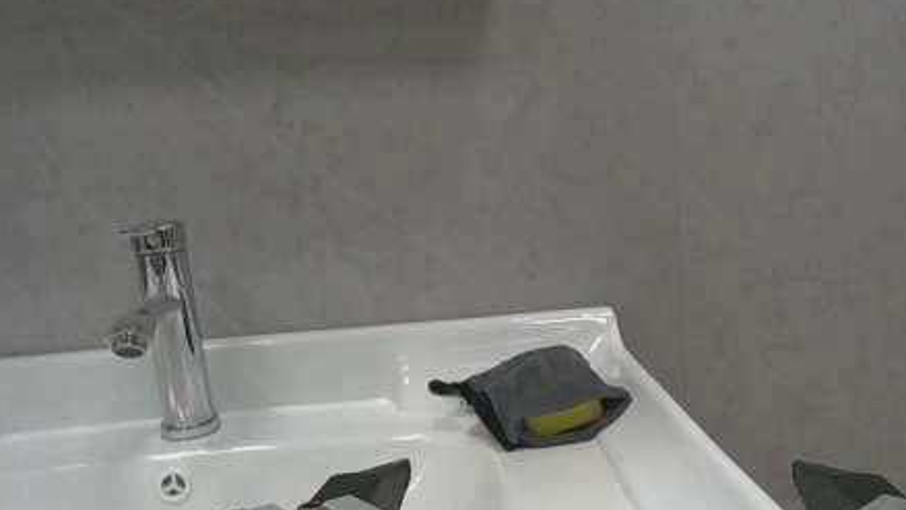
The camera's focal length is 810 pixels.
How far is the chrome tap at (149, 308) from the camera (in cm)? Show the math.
True span ≈ 19.0 cm
Edges: (134, 226), (173, 437)
Span in the image = √((173 − 134)² + (437 − 226)²) = 215 px
Distance = focal length × true span / span in the image = 810 × 19.0 / 215 = 71.6 cm
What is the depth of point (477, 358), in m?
0.779
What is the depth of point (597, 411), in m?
0.646
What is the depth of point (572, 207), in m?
0.816
